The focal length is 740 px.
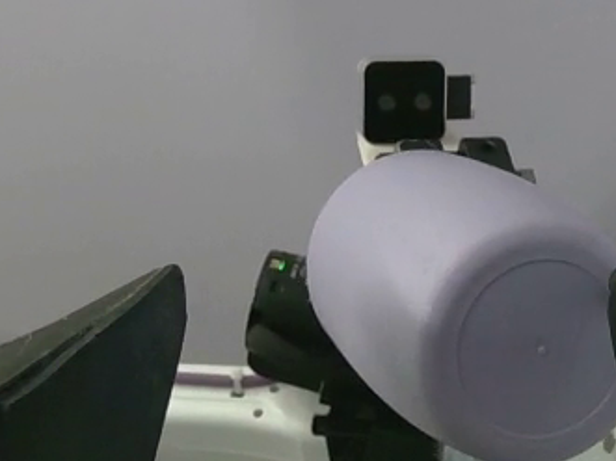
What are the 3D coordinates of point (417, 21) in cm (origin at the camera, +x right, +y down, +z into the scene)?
(10.4, -19.8, 67.6)

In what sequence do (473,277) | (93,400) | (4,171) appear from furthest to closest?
1. (4,171)
2. (473,277)
3. (93,400)

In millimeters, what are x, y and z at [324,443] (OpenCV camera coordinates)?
(10, 117, 411)

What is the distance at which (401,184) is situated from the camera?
0.195 m

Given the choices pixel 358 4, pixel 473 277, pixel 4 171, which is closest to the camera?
pixel 473 277

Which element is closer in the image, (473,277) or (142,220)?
(473,277)

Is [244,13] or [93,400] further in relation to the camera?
[244,13]

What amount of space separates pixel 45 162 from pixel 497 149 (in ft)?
1.767

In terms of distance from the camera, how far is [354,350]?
0.188m

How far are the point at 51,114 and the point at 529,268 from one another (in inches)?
25.94

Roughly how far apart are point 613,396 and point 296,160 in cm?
58.8

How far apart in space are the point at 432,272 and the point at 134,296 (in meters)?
0.059

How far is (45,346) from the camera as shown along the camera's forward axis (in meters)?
0.104

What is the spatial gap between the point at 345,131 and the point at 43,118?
28.6 cm

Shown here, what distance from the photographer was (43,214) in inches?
29.84

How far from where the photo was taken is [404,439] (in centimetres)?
39.4

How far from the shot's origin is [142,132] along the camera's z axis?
0.726 meters

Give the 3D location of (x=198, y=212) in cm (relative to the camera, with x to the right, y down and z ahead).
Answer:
(-10.7, -1.8, 75.0)

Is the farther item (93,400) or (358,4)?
(358,4)

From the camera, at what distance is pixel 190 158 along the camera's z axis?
2.401 feet

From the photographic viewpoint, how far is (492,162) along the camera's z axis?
314mm

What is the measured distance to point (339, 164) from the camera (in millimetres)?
725

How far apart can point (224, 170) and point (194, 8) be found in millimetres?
155
